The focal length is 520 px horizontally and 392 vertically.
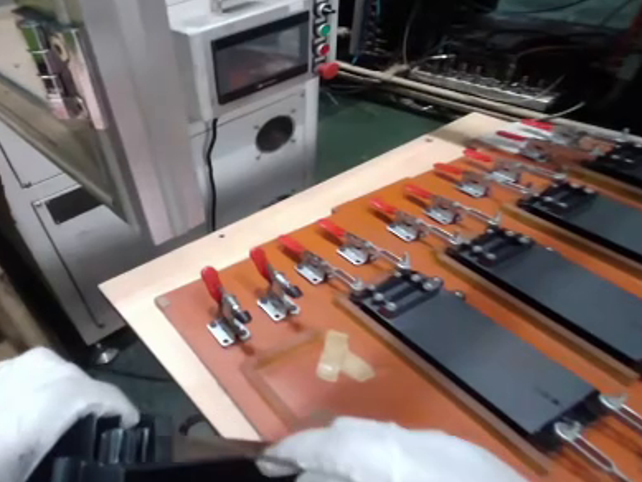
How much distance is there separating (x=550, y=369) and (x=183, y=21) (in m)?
0.667

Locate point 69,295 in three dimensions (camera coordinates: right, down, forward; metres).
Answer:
(-0.474, 0.151, 0.989)

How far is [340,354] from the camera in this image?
623 mm

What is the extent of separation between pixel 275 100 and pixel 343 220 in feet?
1.338

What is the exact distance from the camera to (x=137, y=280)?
0.672 m

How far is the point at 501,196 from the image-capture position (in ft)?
2.782

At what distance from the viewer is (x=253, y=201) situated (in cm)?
116.2

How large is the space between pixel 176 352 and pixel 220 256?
165 mm

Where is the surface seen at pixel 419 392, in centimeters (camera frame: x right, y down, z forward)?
(8.0, 17.8, 60.9)

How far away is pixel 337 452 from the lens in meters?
0.269

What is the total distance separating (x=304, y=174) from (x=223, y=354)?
0.740 meters

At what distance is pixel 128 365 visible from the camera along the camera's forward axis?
121.8cm

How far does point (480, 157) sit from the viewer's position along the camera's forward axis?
2.928 ft

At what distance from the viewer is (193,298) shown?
646 mm

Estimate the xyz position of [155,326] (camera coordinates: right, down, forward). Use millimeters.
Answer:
(-189, 132, 628)

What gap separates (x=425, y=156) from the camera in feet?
2.990

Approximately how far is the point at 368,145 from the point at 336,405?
1579mm
